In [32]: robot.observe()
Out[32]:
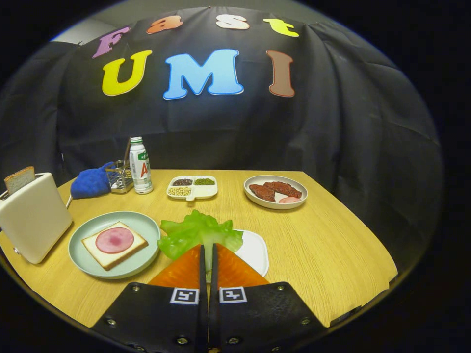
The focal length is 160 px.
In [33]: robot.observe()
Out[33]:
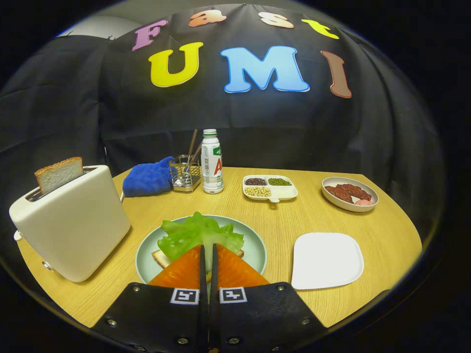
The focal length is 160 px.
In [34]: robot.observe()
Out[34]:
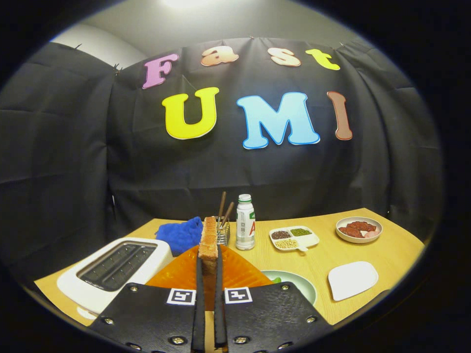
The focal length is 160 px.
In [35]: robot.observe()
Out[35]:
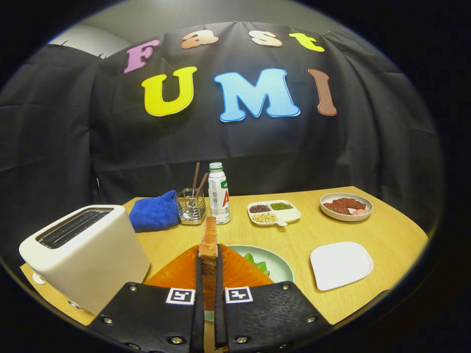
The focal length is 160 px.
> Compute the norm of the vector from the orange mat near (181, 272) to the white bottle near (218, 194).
About 15.4 inches, straight-line.
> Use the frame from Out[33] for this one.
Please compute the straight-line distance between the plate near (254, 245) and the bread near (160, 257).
Around 6.3 inches, point to point.
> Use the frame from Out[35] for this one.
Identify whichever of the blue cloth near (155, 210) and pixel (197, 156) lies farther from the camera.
That's pixel (197, 156).
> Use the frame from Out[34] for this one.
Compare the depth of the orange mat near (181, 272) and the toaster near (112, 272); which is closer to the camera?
the orange mat
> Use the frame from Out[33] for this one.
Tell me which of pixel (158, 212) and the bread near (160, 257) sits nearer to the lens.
Looks like the bread near (160, 257).
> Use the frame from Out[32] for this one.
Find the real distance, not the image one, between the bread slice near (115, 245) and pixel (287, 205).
approx 16.9 inches
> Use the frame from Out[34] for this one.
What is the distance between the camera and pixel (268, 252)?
18.6 inches.
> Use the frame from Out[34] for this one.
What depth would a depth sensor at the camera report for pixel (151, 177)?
Pixel (151, 177) sits about 32.0 inches away.
